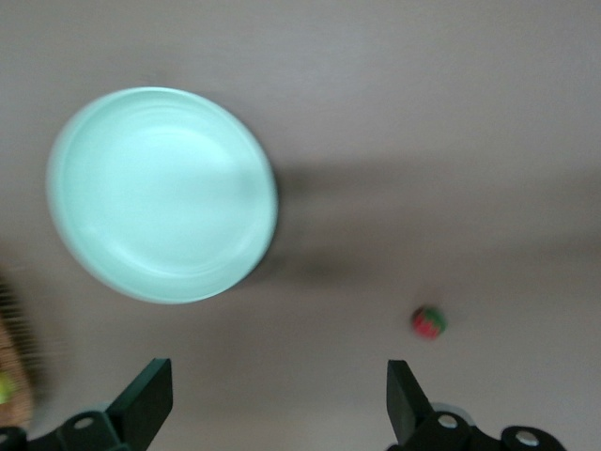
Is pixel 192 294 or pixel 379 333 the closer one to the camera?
pixel 192 294

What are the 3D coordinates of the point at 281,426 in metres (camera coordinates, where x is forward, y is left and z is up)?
(0.429, 0.026, -0.233)

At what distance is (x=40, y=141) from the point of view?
1.101ft

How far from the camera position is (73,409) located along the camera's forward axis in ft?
1.381

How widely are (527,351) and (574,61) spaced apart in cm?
29.6

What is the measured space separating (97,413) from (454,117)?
1.110 ft

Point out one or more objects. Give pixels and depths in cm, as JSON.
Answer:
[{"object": "mid-table strawberry", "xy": [428, 322], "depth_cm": 37.6}, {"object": "plate", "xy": [164, 193], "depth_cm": 34.3}]

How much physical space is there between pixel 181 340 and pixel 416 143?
0.317 m

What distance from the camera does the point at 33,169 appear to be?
343mm

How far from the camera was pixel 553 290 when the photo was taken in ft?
1.249

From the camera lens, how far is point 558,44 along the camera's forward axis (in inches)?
12.34

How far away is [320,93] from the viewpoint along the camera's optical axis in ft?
1.065

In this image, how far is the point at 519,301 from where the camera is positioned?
384 mm

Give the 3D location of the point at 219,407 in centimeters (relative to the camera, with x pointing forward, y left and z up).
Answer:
(42.1, 9.8, -20.7)

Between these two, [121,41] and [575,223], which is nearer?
[121,41]

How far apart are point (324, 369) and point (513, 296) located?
0.218 m

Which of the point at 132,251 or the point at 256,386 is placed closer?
the point at 132,251

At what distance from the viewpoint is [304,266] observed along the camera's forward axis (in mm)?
372
